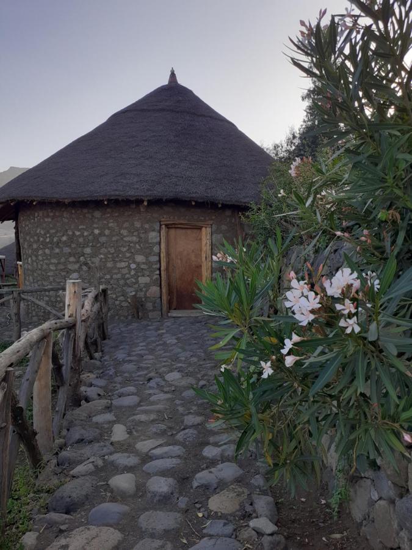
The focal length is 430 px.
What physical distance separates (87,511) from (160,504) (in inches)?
16.6

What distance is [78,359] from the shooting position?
13.6 ft

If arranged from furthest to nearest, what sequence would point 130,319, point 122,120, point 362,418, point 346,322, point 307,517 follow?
point 122,120 > point 130,319 > point 307,517 > point 362,418 > point 346,322

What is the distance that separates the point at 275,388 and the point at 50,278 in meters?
8.32

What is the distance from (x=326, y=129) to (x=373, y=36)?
348 mm

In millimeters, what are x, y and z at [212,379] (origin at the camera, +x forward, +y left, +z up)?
(4684, -67, -1136)

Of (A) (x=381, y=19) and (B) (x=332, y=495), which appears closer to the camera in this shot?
(A) (x=381, y=19)

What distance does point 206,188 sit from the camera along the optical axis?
874cm

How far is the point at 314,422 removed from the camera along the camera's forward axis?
1.68 metres

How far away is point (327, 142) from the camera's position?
5.73 feet

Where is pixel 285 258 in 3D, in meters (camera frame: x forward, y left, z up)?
(5.52, -1.02, 0.22)

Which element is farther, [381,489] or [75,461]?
[75,461]

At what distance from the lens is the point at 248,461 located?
2957 millimetres

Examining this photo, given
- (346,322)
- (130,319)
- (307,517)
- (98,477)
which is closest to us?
(346,322)

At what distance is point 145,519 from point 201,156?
28.1 ft

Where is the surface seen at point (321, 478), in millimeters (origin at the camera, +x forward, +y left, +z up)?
(2654, -718, -1256)

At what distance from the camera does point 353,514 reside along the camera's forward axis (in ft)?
7.25

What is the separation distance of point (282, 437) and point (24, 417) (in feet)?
5.10

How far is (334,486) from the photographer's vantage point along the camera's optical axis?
237 centimetres

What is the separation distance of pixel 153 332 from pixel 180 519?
16.9 ft

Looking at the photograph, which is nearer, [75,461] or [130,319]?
[75,461]

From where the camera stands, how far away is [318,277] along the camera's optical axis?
5.15 feet

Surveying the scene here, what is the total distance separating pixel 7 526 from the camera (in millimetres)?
2309
